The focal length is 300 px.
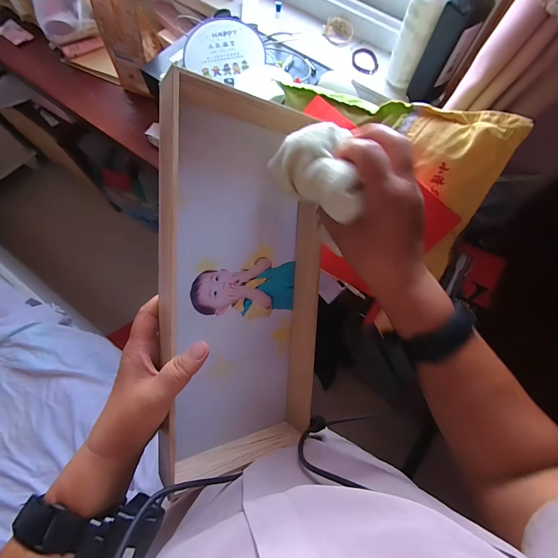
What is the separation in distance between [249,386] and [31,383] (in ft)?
2.59

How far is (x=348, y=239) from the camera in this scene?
10.52 inches

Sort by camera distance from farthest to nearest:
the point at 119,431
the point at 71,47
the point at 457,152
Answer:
1. the point at 71,47
2. the point at 457,152
3. the point at 119,431

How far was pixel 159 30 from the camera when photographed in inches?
32.00

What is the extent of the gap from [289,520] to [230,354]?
16.6cm

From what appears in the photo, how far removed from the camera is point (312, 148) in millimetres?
256

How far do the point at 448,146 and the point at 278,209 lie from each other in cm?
23.0

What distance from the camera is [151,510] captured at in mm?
237

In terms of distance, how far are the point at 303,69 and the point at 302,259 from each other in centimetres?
50.3

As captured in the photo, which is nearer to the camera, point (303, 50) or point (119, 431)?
point (119, 431)

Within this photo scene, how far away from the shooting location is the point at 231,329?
0.33 metres

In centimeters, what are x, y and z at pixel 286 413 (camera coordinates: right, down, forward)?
(0.9, 17.1, 38.2)

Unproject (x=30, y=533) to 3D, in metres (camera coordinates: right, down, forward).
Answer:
(-0.182, 0.187, 0.221)

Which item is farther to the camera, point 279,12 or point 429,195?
point 279,12

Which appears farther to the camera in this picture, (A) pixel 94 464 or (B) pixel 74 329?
(B) pixel 74 329

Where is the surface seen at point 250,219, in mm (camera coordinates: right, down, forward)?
(-32, -67, 339)

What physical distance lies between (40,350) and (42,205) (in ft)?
4.12

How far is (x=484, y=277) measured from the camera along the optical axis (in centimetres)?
54.8

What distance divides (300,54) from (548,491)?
0.78 m

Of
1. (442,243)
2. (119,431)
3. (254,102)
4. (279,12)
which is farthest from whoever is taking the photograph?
(279,12)

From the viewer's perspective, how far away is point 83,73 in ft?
2.71

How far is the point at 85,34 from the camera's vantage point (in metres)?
0.77

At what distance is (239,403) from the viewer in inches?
14.09
